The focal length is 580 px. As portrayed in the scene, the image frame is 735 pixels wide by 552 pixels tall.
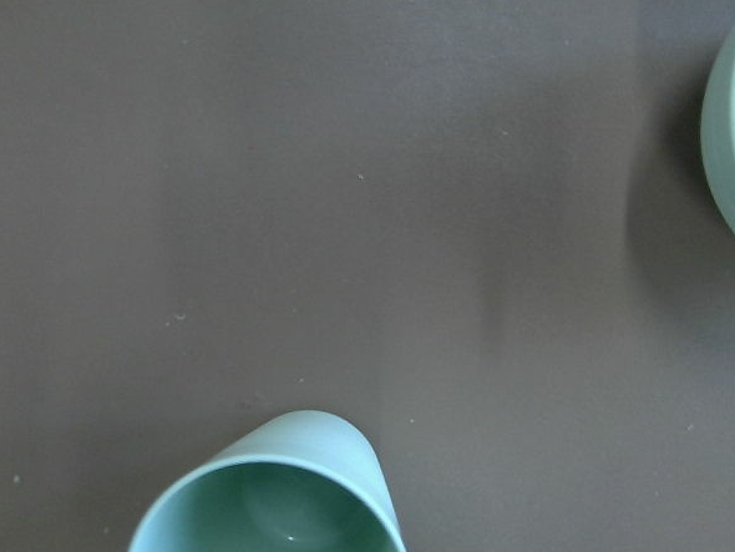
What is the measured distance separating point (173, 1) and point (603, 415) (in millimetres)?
238

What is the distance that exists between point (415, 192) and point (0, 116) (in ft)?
0.557

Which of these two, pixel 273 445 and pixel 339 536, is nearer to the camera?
pixel 273 445

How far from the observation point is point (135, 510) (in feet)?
0.777

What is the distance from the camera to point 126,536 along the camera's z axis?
23.7 cm

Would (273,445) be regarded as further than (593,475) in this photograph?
No

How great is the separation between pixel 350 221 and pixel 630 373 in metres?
0.127

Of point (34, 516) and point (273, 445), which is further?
point (34, 516)

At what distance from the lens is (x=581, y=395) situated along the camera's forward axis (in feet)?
0.753

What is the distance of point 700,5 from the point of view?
22.2 centimetres

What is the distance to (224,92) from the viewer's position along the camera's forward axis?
0.230 metres

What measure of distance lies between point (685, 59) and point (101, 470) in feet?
0.937

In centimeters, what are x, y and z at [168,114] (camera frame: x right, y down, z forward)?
(-7.9, -6.5, 23.1)

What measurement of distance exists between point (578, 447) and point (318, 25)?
0.650ft

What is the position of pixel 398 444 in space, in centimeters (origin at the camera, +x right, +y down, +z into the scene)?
(1.2, 6.8, 23.3)

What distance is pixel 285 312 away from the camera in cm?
23.2

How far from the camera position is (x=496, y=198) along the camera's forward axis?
0.748ft

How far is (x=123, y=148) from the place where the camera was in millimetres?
232

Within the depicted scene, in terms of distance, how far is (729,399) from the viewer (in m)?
0.228

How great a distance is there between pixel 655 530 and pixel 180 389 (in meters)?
0.200

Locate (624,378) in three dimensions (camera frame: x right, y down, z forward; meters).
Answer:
(0.103, 0.041, 0.229)
